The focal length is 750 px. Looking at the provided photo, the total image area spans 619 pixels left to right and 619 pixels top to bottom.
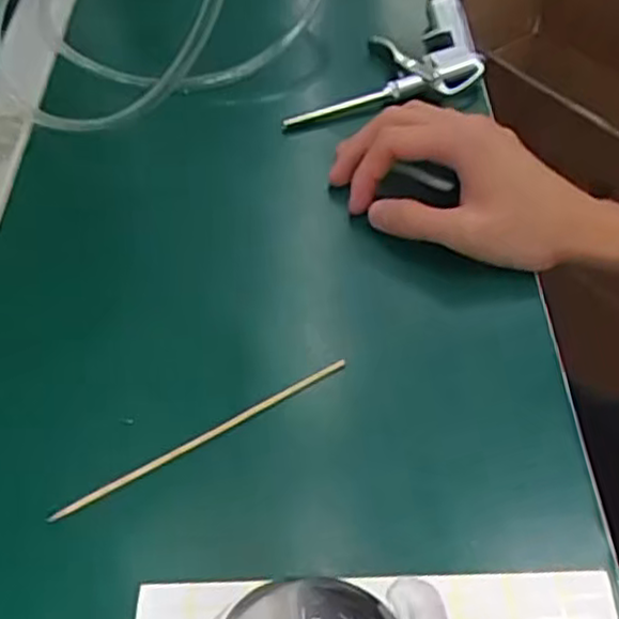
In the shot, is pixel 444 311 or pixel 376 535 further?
pixel 376 535

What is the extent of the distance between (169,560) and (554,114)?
0.753m

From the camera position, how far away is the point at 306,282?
69.9 centimetres

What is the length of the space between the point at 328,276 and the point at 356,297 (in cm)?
4.6

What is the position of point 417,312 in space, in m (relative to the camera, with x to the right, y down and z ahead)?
(0.110, 0.003, 0.761)

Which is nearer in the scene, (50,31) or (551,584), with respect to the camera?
(551,584)

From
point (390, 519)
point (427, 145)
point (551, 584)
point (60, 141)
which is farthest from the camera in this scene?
point (390, 519)

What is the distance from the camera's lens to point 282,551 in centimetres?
82.7

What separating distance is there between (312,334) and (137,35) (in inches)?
14.73

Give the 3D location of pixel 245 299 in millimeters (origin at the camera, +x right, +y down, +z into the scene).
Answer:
(-57, -9, 685)

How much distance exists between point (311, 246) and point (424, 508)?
1.161ft

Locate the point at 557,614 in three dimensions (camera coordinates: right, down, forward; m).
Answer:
(0.100, 0.124, 0.298)

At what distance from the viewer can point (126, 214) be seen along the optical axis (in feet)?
1.905

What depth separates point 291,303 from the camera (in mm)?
706

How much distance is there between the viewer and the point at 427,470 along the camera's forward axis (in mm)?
841

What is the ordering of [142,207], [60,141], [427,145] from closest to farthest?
[427,145] < [60,141] < [142,207]

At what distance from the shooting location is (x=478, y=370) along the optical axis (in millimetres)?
807

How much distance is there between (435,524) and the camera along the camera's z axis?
845 millimetres

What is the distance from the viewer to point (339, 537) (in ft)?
2.747

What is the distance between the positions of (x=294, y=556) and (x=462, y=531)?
192mm

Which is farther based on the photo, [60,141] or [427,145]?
[60,141]

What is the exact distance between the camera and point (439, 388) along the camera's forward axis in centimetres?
81.4

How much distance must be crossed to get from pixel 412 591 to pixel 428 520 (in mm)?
623
